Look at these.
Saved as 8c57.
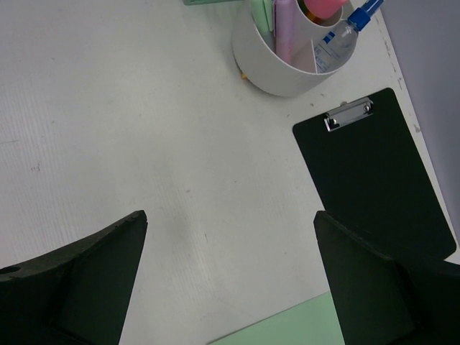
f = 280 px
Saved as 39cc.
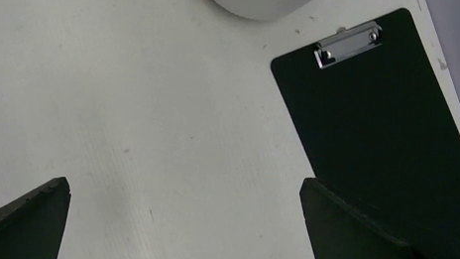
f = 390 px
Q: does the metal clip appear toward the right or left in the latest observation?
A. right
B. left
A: A. right
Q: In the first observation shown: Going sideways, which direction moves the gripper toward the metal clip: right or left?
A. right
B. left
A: A. right
